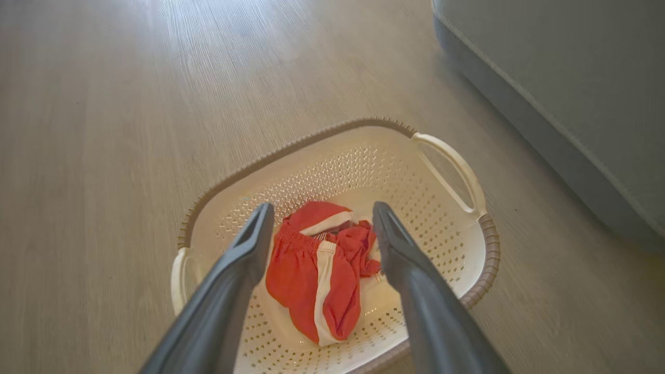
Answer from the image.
Which one is farther, camera-wise: the surface at x=243, y=149 or the surface at x=290, y=231?
A: the surface at x=243, y=149 B: the surface at x=290, y=231
A
In this picture, how far from the camera is the surface at x=181, y=50?
A: 64.8 cm B: 94.1 cm
A
What's the distance from my viewpoint to the surface at x=126, y=70?
A: 32.5 cm B: 124.4 cm C: 16.6 cm D: 63.6 cm
D
